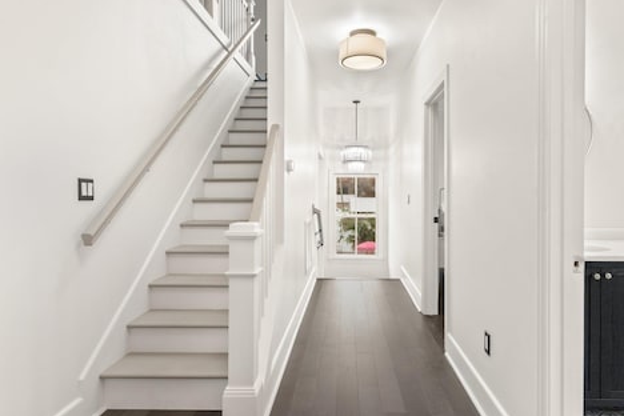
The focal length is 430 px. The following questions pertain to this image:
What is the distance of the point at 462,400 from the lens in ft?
7.96

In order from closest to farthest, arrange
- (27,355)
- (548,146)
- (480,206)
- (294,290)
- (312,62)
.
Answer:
1. (548,146)
2. (27,355)
3. (480,206)
4. (294,290)
5. (312,62)

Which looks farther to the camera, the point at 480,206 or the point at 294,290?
the point at 294,290

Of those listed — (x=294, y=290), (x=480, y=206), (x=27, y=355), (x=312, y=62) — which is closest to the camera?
(x=27, y=355)

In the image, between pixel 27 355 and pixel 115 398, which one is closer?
pixel 27 355

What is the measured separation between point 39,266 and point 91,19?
4.24 ft

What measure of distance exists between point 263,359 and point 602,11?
299 cm

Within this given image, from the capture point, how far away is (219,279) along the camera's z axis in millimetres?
2970

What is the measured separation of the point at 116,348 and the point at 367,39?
3.06m

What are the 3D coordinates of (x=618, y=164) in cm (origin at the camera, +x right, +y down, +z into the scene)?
(202, -29, 273)

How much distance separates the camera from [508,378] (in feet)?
6.39

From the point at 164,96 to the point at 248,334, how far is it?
76.2 inches

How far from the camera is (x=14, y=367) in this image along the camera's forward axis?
1858mm

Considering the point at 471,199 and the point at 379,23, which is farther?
the point at 379,23

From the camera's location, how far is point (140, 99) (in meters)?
2.84

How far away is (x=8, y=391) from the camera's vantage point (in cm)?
182

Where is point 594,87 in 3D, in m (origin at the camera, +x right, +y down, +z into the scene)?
(1.86, -0.79, 2.72)

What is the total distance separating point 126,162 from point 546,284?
92.3 inches

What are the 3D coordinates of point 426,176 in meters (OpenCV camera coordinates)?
(1.12, -0.31, 4.17)

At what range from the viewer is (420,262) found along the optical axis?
434 centimetres

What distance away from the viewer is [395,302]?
15.5 feet

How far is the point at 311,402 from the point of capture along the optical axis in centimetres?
245

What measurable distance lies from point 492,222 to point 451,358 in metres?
1.24
